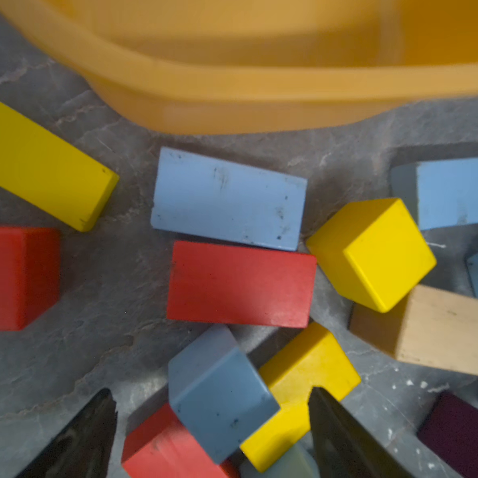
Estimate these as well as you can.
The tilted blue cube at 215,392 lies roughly 0.2 cm from the fingertips.
